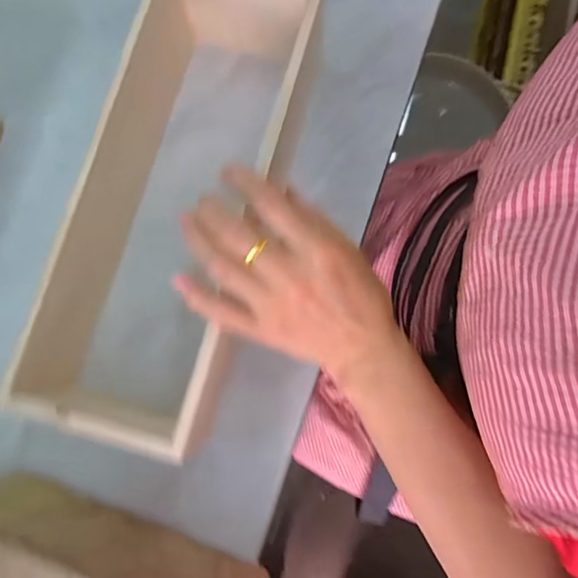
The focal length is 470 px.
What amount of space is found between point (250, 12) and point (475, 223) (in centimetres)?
25.6

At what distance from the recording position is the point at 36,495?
334 millimetres

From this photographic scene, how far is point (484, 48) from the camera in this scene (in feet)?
3.37

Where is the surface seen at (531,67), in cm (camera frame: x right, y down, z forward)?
(42.3, -38.5, 82.4)

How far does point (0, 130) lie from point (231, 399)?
1.016 ft

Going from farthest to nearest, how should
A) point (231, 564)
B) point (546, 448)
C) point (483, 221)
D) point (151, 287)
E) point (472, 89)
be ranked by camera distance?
point (472, 89), point (151, 287), point (231, 564), point (483, 221), point (546, 448)

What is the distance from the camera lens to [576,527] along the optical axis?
180mm

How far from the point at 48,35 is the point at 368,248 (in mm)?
348

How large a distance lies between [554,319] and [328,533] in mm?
1004

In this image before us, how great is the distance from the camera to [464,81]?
30.56 inches

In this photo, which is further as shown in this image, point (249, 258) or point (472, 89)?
point (472, 89)

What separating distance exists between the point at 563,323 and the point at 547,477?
6.3 cm

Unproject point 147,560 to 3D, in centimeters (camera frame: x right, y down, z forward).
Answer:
(-9.2, 17.5, 30.2)

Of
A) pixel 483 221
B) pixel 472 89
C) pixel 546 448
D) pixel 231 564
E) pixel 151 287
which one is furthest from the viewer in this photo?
pixel 472 89

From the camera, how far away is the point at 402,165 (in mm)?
492

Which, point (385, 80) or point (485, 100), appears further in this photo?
point (485, 100)

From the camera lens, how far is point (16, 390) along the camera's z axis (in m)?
0.30

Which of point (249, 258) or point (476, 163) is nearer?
point (249, 258)

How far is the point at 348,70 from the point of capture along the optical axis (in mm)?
404

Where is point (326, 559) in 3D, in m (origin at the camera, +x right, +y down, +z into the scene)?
(0.080, 0.582, 1.006)

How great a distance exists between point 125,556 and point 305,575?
0.80 metres

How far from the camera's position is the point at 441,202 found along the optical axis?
0.40 metres

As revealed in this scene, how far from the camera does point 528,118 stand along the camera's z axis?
9.53 inches
